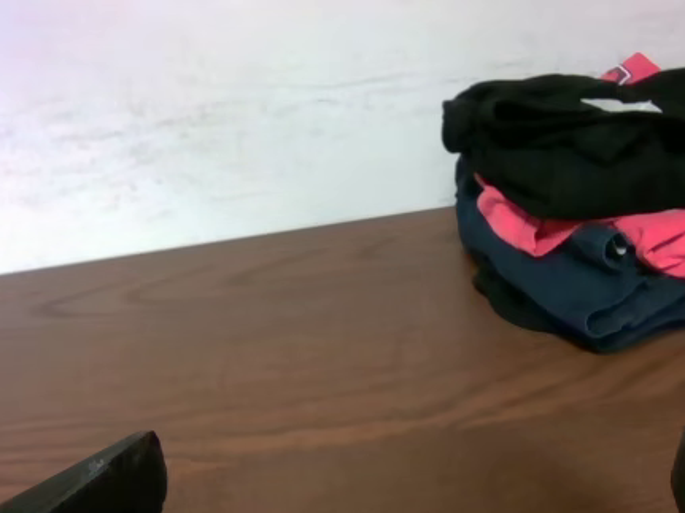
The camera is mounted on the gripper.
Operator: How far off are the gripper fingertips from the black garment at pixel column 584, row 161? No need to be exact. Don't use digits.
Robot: twenty-nine centimetres
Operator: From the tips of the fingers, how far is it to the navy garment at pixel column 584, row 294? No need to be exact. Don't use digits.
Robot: twenty-eight centimetres
